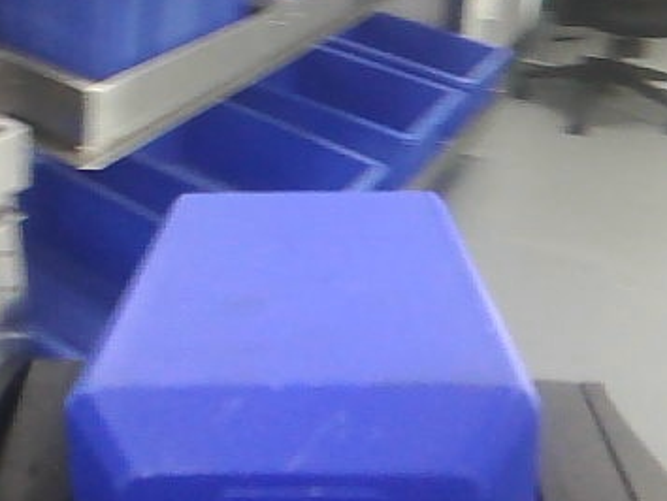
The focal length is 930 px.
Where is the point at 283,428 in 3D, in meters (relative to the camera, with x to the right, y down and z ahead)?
(-0.004, 0.016, 0.083)

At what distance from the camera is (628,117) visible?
3.199 m

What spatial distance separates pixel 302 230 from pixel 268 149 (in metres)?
1.756

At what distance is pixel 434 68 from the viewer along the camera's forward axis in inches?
97.88

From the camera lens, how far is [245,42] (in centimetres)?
125.6

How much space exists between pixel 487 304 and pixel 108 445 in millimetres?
43

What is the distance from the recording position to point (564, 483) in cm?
9.2

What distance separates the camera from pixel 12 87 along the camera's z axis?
101.5 cm

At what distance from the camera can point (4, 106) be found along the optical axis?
1024mm

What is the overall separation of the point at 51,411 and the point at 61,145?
958 millimetres

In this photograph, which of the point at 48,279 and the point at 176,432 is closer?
the point at 176,432

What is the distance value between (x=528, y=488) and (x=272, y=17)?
4.194 feet

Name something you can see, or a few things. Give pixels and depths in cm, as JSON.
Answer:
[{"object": "knobbed block", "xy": [304, 426], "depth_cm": 8.3}]

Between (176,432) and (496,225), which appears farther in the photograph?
(496,225)

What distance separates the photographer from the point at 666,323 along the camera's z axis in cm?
206.8

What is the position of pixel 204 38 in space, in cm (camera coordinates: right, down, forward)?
(-16.3, -26.7, 115.8)

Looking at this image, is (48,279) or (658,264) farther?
(658,264)

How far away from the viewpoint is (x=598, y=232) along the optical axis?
7.979ft
